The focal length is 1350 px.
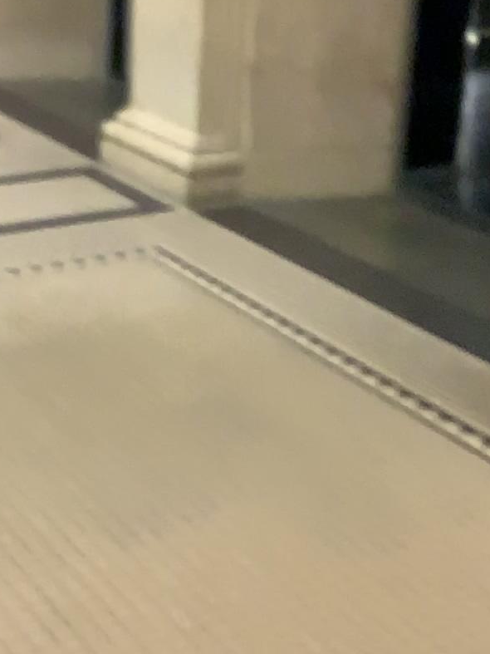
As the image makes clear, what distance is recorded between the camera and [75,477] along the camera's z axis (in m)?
3.12

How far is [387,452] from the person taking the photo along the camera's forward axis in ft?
10.9

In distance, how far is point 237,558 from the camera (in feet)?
9.31

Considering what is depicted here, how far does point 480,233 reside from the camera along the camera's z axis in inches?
198

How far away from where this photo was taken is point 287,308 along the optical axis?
4175 mm

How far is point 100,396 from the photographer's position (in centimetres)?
354

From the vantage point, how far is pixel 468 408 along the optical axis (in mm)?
3571
